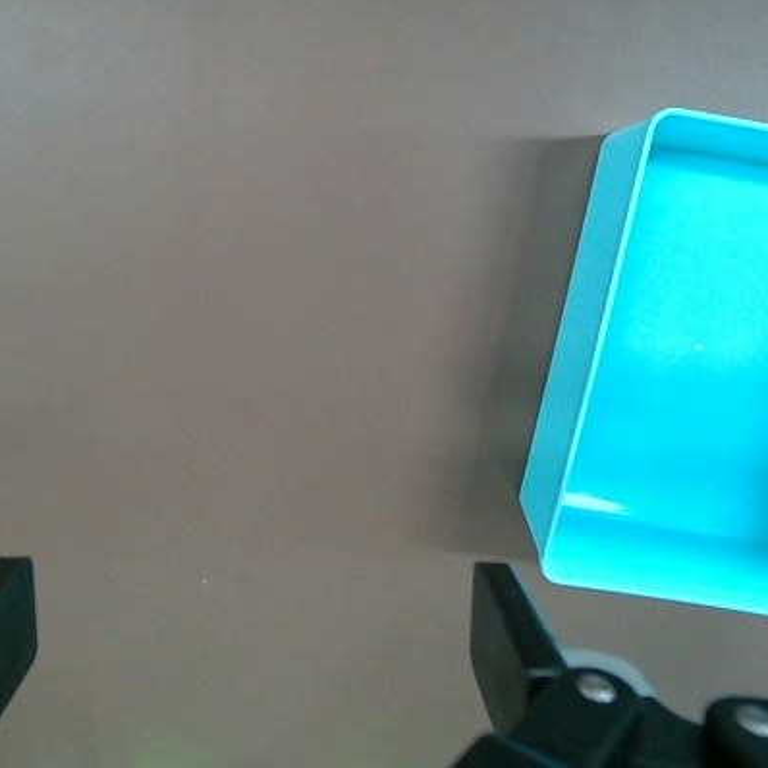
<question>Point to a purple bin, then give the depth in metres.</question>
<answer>Purple bin not found.</answer>
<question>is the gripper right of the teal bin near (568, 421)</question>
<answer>No.</answer>
